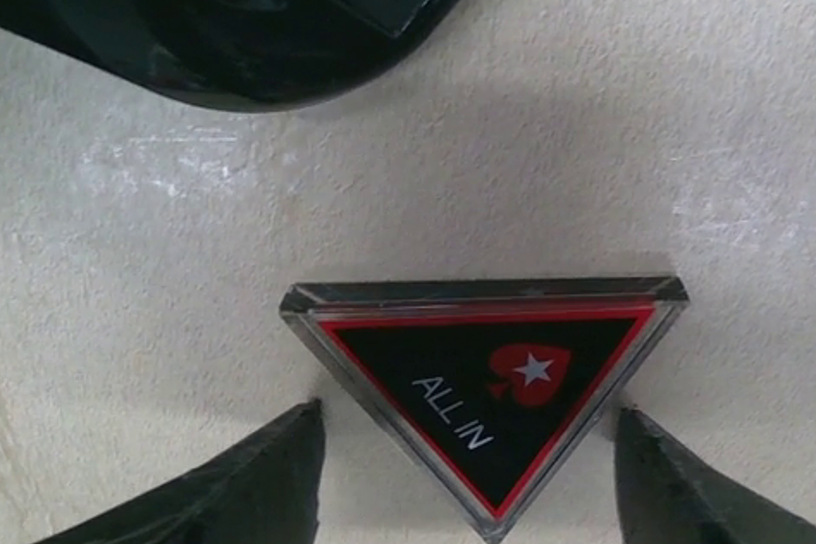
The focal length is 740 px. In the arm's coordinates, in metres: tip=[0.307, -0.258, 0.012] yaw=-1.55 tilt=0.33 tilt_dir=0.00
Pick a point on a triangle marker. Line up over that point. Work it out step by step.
Triangle marker: at (484, 364)
Where the gripper would land: (469, 422)
Error right in the image: about 0.003 m
Error up in the image: about 0.019 m
Image right, in the arm's axes = (cos(yaw), sin(yaw)) = (cos(-1.55), sin(-1.55)) = (0.021, -1.000)
Image up, in the arm's axes = (-sin(yaw), cos(yaw)) = (1.000, 0.021)
Move = error right * image right + error up * image up = 0.003 * (0.021, -1.000) + 0.019 * (1.000, 0.021) = (0.019, -0.003) m
New position = tip + move = (0.307, -0.258) + (0.019, -0.003) = (0.326, -0.261) m
Length of the move = sqrt(0.019^2 + (-0.003)^2) = 0.019 m
Lined up to begin with (within 0.02 m)? 0.019 < 0.02, so yes
